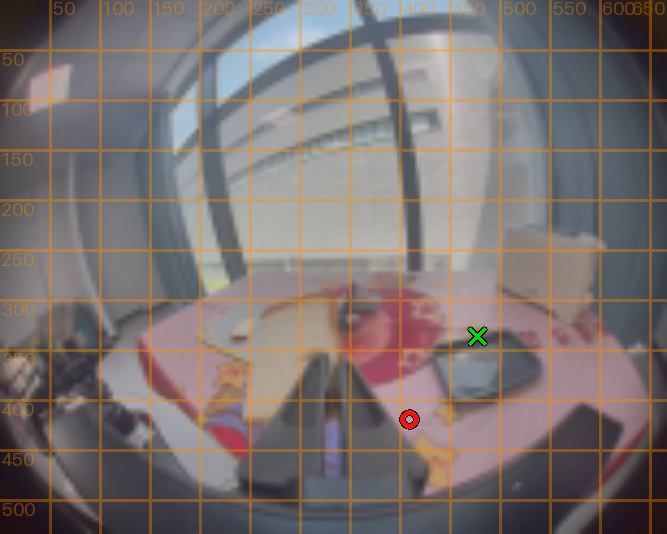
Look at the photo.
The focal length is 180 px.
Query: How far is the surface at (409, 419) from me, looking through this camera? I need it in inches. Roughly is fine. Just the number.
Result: 6
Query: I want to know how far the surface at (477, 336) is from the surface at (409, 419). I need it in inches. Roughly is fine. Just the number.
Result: 8
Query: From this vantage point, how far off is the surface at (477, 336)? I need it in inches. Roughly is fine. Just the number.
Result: 10
